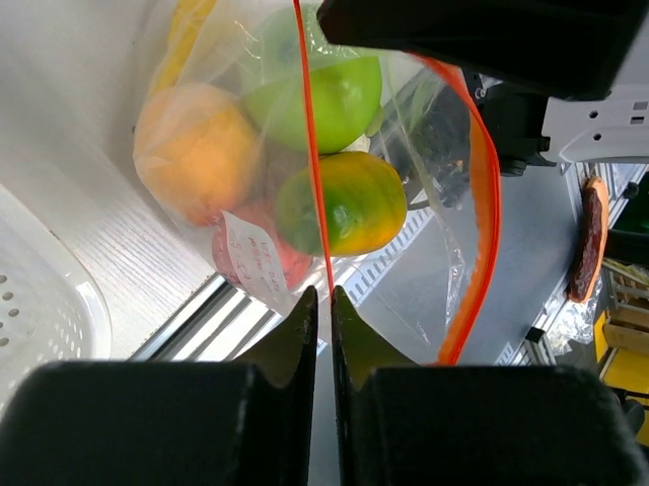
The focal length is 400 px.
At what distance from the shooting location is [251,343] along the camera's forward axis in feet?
1.264

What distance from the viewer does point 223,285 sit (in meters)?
0.357

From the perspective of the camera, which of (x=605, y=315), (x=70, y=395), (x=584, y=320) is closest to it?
(x=70, y=395)

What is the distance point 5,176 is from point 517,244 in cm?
65.6

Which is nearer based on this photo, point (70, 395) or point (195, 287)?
point (70, 395)

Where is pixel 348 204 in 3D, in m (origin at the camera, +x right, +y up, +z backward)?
(0.011, 0.022, -0.211)

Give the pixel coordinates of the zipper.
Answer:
[315,152]

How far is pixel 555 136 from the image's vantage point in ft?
1.136

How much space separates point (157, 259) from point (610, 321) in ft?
14.394

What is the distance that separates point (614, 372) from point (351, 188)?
453.8cm

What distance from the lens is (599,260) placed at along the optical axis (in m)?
0.794

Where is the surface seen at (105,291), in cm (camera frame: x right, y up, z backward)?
(-16.9, -3.4, -30.0)

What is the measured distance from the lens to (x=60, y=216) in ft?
0.898

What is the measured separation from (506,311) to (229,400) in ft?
2.337

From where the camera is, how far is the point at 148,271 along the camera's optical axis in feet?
1.037

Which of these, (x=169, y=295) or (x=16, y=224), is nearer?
(x=16, y=224)

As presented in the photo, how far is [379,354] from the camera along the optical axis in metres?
0.084

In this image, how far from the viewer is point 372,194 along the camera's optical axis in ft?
0.724
